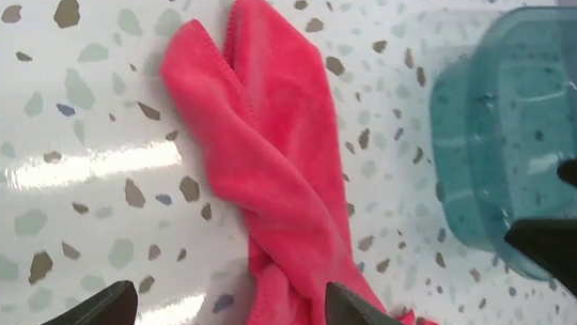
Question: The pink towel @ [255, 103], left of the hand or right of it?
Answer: right

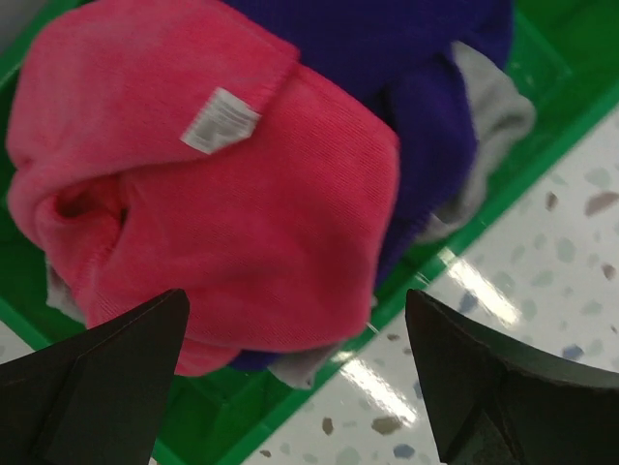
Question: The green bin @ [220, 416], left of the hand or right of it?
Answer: left

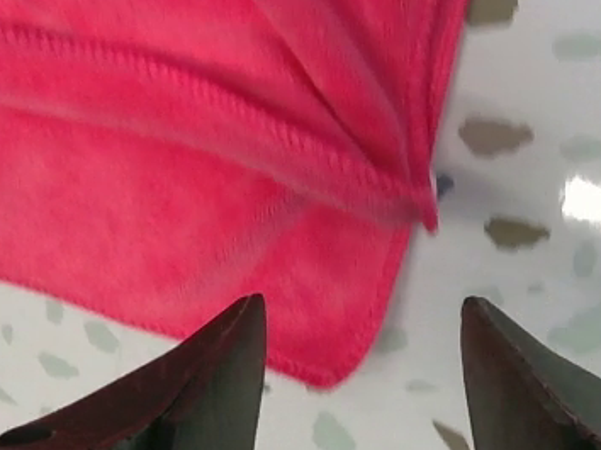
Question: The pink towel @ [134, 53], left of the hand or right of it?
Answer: left

